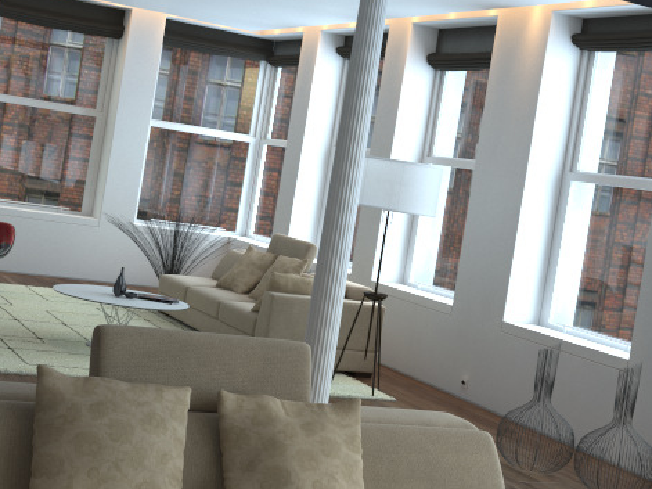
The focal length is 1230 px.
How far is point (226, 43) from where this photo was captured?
14.0 meters

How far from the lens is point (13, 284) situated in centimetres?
1184

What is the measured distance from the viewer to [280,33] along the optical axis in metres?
13.4

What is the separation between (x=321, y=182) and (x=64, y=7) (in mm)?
3400

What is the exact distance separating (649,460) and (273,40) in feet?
27.2

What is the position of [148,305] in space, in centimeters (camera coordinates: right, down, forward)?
(-129, 44, 890)

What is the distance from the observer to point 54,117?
13273 mm

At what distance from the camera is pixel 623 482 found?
7495 millimetres

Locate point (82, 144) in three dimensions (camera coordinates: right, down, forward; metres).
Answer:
(-2.70, -1.10, 13.45)

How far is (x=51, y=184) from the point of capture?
13353 millimetres

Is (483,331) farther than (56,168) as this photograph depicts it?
No

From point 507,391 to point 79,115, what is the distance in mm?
6420

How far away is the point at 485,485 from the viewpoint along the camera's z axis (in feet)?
14.8

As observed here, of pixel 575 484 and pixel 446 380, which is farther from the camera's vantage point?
pixel 446 380

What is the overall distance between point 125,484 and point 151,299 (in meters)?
5.52

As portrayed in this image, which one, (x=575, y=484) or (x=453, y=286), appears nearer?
(x=575, y=484)

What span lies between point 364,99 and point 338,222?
26.7 inches

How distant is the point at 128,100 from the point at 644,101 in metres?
6.41

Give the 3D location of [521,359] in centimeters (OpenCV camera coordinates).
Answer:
(140, 82, 896)

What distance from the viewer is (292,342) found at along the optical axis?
14.2 feet

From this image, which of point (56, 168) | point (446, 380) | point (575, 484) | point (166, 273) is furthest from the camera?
point (56, 168)

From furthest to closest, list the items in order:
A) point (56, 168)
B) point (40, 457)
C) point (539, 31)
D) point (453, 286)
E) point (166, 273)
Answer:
point (56, 168) > point (166, 273) > point (453, 286) > point (539, 31) > point (40, 457)

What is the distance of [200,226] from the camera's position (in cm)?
1413
